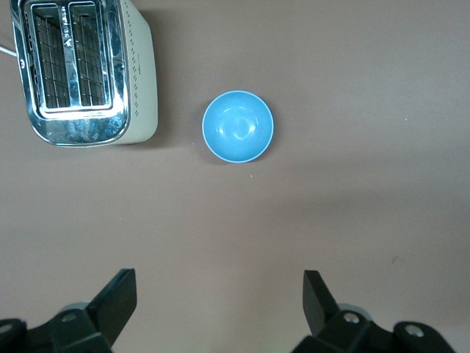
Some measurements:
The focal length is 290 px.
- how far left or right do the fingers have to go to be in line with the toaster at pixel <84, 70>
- left: 0.219 metres
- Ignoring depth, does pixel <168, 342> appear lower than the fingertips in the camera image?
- yes
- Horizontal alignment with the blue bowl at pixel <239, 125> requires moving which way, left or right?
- right
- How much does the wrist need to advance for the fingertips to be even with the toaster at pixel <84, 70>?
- around 0.278 metres
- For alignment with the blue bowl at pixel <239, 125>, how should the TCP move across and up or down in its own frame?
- right: 0.013 metres, then up: 0.134 metres
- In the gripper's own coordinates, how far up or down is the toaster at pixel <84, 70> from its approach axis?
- up: 0.203 metres
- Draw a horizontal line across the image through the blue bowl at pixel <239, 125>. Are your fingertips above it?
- no
